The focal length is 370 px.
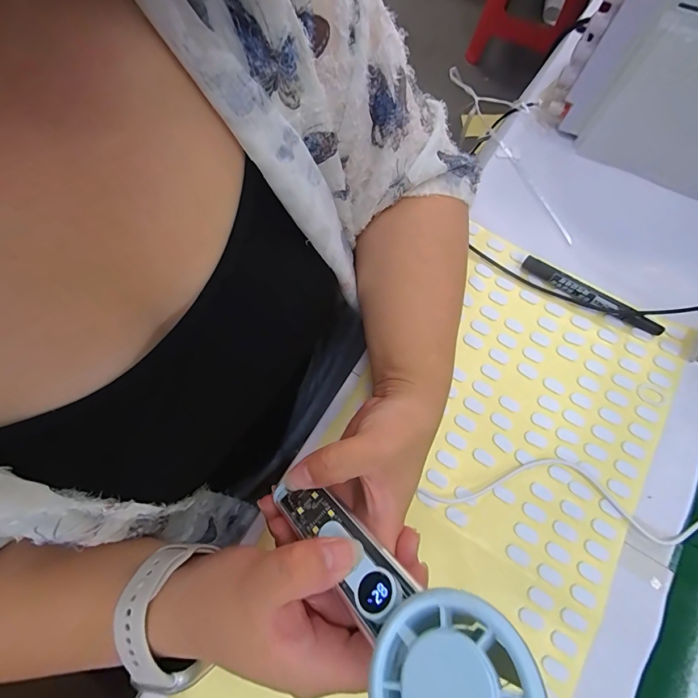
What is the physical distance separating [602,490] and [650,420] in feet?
0.24

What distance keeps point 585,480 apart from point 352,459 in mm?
218

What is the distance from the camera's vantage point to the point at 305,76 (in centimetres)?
18.8

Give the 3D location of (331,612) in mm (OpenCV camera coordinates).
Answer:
(-9, 129, 181)

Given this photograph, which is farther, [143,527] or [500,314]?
[500,314]

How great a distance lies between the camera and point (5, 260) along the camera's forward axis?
150 mm

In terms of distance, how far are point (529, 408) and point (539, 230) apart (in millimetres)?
211

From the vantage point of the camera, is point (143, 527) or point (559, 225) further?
point (559, 225)

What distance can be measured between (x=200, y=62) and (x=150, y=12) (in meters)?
0.02

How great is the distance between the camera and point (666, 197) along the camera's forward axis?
0.39 meters

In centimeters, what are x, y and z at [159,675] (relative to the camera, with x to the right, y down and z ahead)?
(-9.5, 16.4, 18.6)

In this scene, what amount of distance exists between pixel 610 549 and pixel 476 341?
18.8cm

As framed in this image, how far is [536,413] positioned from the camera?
31.5 centimetres

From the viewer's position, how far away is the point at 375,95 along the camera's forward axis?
236mm

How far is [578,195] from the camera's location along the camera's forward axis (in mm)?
393

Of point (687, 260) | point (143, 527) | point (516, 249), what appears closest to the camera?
point (143, 527)

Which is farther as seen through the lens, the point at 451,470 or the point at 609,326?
the point at 609,326

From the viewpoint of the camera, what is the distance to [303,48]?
0.18 m

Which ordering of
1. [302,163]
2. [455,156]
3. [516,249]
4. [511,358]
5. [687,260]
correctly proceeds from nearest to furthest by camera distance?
[302,163]
[455,156]
[511,358]
[516,249]
[687,260]

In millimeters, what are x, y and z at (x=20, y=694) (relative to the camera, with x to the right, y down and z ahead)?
(-364, 383, 410)

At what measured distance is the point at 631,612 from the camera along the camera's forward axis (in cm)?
27.5

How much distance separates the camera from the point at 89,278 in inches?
6.70

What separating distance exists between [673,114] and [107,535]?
578mm
